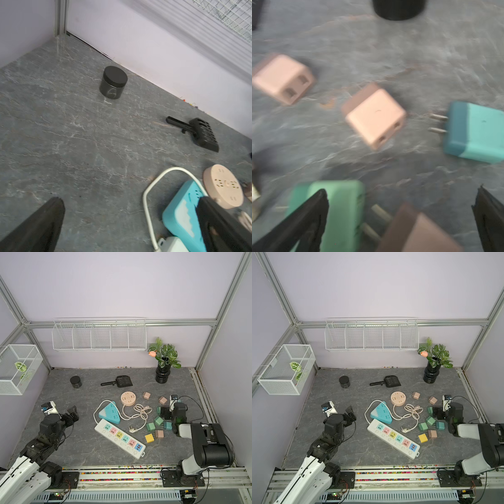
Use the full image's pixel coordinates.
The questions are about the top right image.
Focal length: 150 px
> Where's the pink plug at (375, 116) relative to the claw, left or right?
left
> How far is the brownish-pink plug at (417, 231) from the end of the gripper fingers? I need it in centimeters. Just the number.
2
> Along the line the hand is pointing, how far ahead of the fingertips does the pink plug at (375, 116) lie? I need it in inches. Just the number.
2
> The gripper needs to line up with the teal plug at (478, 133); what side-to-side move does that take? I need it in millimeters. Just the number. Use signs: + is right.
65
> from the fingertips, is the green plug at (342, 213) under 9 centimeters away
Yes.
